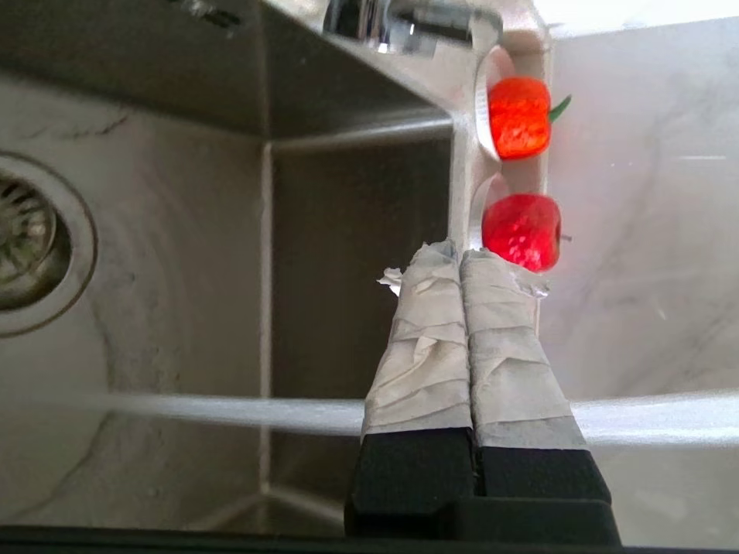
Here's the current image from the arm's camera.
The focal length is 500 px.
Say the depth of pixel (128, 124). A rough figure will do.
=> 40 cm.
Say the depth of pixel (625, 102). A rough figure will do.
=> 50 cm.
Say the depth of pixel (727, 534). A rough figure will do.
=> 46 cm.
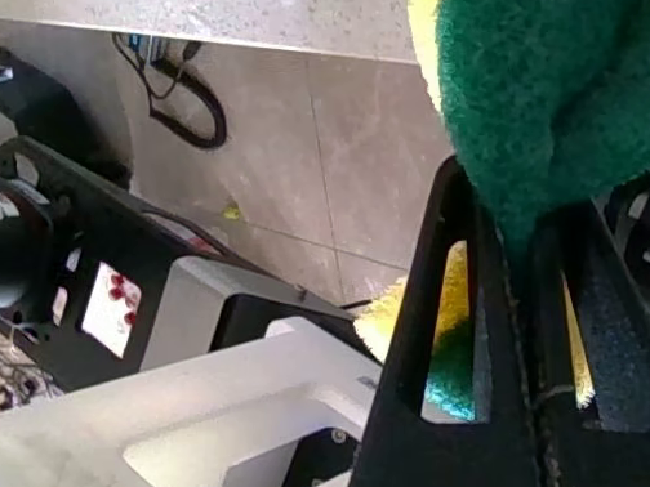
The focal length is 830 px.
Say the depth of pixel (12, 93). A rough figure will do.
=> 212 cm.
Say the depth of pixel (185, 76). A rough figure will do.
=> 181 cm.
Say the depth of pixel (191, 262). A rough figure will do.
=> 57 cm.
